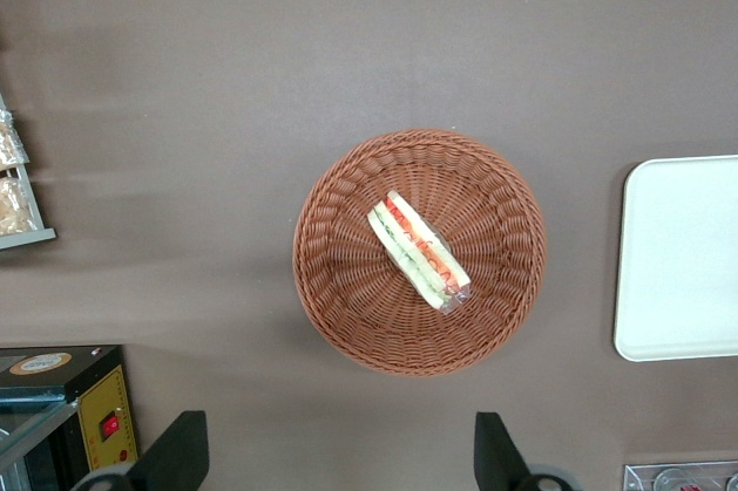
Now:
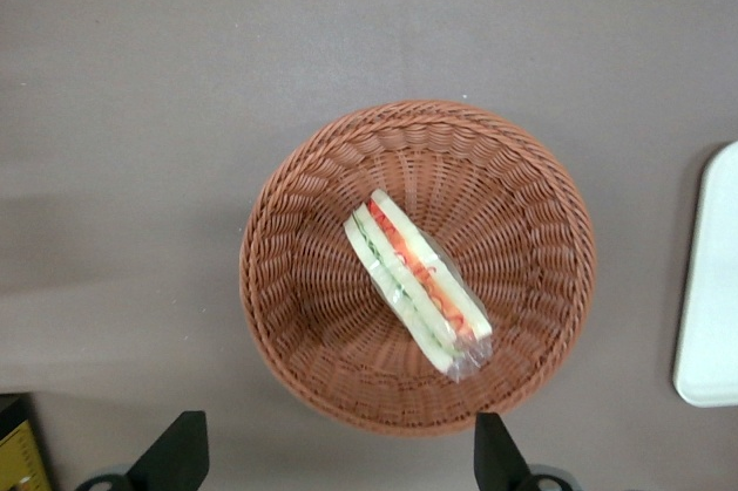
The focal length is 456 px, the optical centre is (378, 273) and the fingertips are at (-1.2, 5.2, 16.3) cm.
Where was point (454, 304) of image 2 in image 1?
[444, 263]
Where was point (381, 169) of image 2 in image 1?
[394, 177]
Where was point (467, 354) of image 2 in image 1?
[453, 296]
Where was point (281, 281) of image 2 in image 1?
[320, 257]
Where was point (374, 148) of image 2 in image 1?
[390, 161]
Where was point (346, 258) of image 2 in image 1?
[368, 241]
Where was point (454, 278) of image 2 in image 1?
[445, 247]
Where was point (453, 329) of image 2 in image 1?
[443, 280]
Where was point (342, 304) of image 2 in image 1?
[363, 275]
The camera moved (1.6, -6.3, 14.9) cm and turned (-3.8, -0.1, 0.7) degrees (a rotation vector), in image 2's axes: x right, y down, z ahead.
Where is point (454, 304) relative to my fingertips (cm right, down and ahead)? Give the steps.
Same point in image 1: (444, 263)
Lens distortion: small
With the camera's turn undone = (444, 263) rotated by (3.8, 0.1, -0.7) degrees = (445, 232)
Disparity in y = 232 − 304 = -72 px
Pixels from centre = 232 − 273 = -41 px
Depth = (focal length × move down − pixels from centre × move ahead) / disparity = (456 × (-6.3) − (-41) × 14.9) / (-72) = (-2872.8 − (-610.9)) / (-72) = -2261.9 / (-72) = 31.4 cm
Right of the camera = (x − centre x) × depth / focal length = (454 − 378) × 31.4 / 456 = 5.2 cm
Down from the camera = (y − centre y) × depth / focal length = (304 − 273) × 31.4 / 456 = 2.1 cm
From the fingertips = (right, down, depth) − fingertips = (5.2, 2.1, 31.4) − (-1.2, 5.2, 16.3) = (6.4, -3.1, 15.1) cm
Would the fingertips close on that exact spot? no
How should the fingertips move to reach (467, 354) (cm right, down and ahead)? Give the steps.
Same point in image 1: (453, 296)
Lens distortion: small
With the camera's turn undone = (453, 296) rotated by (3.8, 0.1, -0.7) degrees = (454, 265)
Disparity in y = 265 − 354 = -89 px
Pixels from centre = 265 − 273 = -8 px
Depth = (focal length × move down − pixels from centre × move ahead) / disparity = (456 × (-6.3) − (-8) × 14.9) / (-89) = (-2872.8 − (-119.2)) / (-89) = -2753.6 / (-89) = 30.9 cm
Right of the camera = (x − centre x) × depth / focal length = (467 − 378) × 30.9 / 456 = 6.0 cm
Down from the camera = (y − centre y) × depth / focal length = (354 − 273) × 30.9 / 456 = 5.5 cm
From the fingertips = (right, down, depth) − fingertips = (6.0, 5.5, 30.9) − (-1.2, 5.2, 16.3) = (7.2, 0.3, 14.6) cm
Would the fingertips close on that exact spot? no
